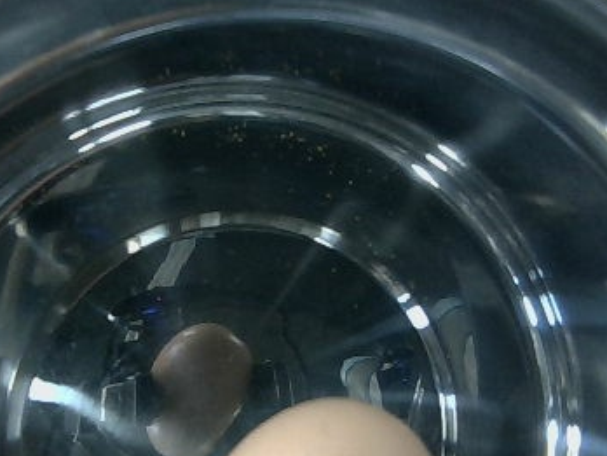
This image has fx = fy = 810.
1. Based on this photo, what's the distance between the surface at (x=546, y=364) and the surface at (x=150, y=186)?
A: 49 millimetres
B: 77 millimetres
C: 123 millimetres
C
2. Need depth of the surface at (x=150, y=186) from the camera.
A: 480 millimetres
B: 104 millimetres
C: 224 millimetres
D: 1031 millimetres
C
3. how far is the surface at (x=253, y=275) from the surface at (x=494, y=184) in real life
A: 77 millimetres
B: 161 millimetres
C: 336 millimetres
A
4. please estimate depth for the surface at (x=253, y=275)
A: 355 millimetres
B: 248 millimetres
B
